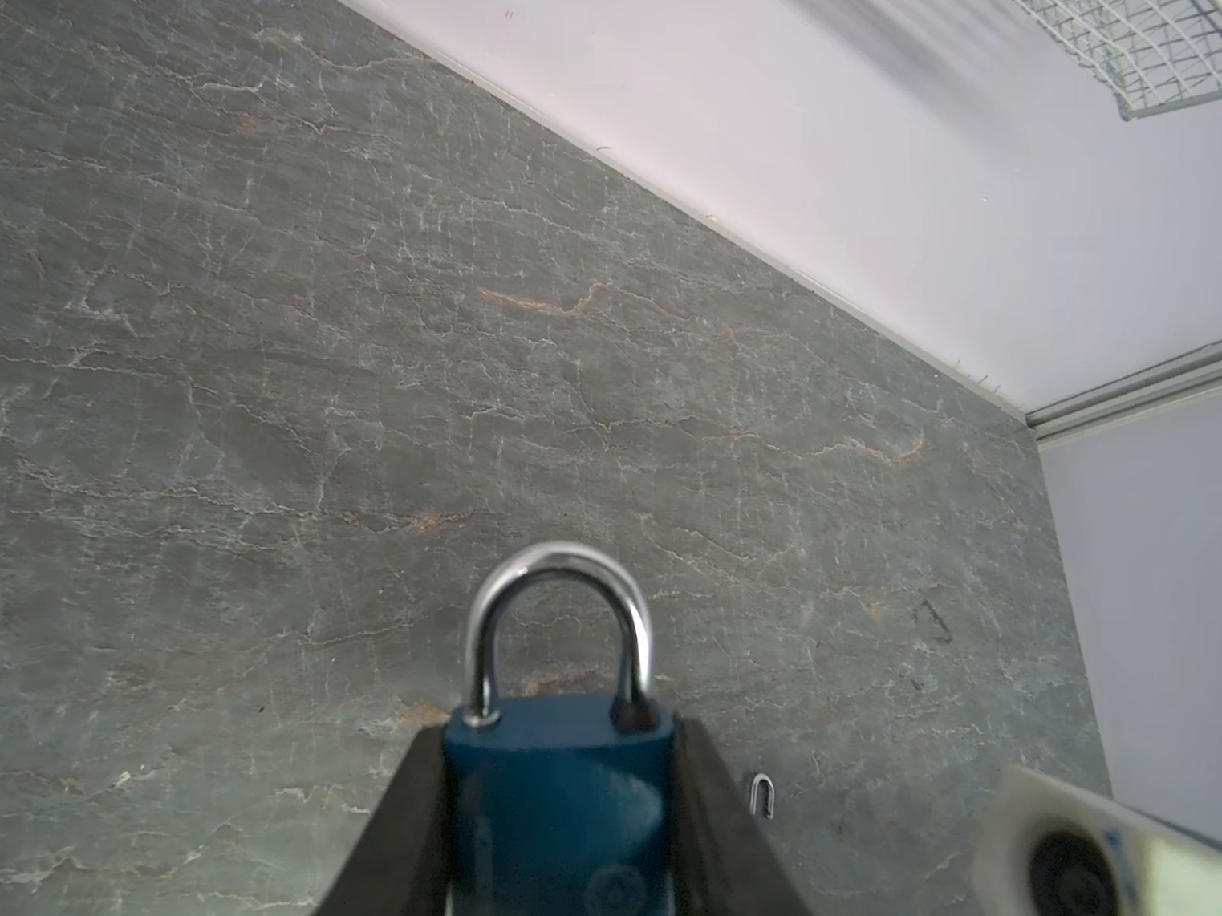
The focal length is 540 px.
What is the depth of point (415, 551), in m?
0.32
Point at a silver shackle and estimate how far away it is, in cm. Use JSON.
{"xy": [562, 554], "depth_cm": 8.7}
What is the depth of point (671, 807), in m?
0.08
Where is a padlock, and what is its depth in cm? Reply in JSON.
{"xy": [556, 765], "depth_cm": 8.0}
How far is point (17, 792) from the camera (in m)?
0.22
